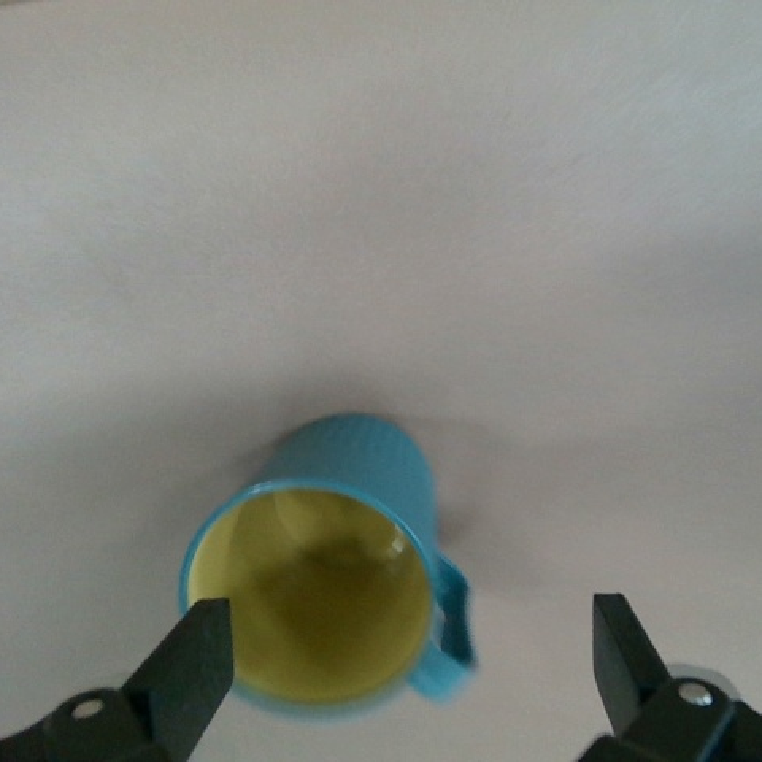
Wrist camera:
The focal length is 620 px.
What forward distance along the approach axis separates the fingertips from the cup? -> Looks like 10.5 centimetres.
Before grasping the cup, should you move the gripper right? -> No.
